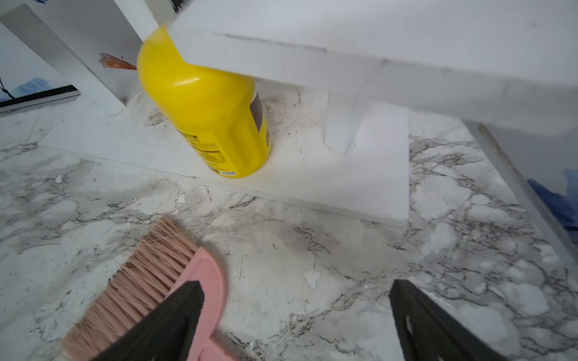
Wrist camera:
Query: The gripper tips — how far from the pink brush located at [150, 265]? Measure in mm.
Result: 165 mm
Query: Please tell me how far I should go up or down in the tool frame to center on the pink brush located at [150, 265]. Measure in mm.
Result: down: 65 mm
